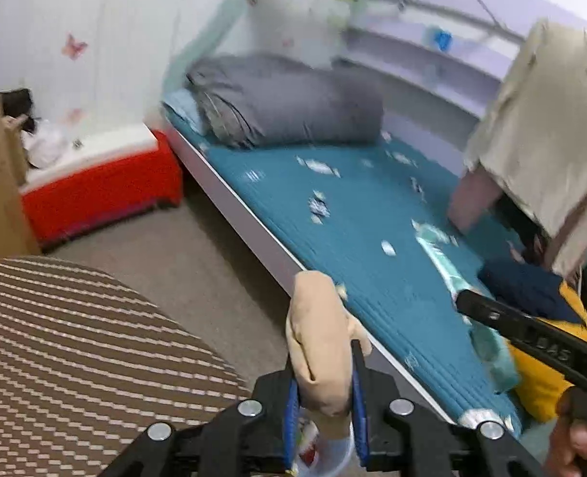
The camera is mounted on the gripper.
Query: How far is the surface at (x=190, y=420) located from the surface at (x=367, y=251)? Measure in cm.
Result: Roughly 68.2 cm in a straight line.
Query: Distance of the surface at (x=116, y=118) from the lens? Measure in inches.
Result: Somewhere near 49.5 in.
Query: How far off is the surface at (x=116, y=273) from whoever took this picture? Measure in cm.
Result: I'd say 108.6 cm.
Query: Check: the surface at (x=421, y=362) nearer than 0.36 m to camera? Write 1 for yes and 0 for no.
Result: 0
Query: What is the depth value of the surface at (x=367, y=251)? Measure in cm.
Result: I'd say 78.5 cm.
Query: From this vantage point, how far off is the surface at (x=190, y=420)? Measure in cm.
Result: 16.7 cm, roughly.
